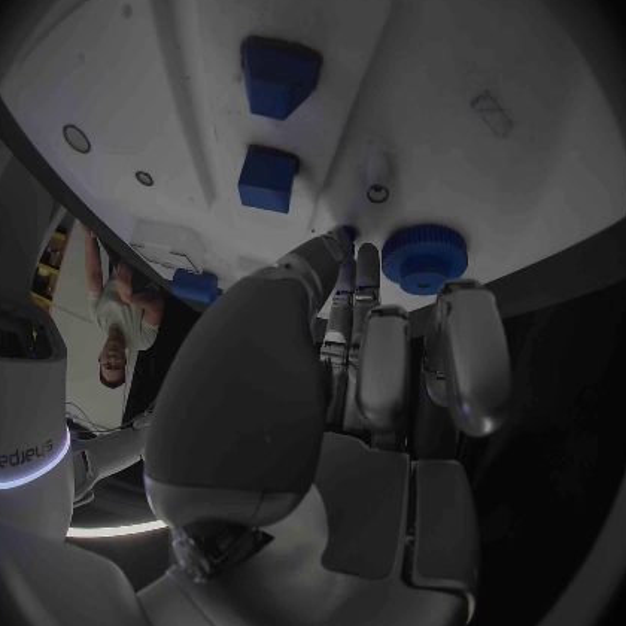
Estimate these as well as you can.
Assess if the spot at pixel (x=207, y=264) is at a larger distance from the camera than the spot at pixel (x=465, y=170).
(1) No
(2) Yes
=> 2
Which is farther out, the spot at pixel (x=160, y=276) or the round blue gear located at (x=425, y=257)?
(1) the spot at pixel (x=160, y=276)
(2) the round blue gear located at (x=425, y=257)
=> 1
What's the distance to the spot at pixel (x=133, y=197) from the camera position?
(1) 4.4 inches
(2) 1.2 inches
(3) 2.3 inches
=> 1
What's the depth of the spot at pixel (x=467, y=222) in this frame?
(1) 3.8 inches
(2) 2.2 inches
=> 1
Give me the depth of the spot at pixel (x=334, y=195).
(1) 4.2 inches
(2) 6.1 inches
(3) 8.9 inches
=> 1
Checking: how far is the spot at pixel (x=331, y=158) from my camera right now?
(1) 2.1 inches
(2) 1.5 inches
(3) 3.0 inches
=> 3
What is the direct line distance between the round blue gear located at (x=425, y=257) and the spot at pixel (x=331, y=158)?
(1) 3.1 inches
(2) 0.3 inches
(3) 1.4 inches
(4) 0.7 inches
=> 1
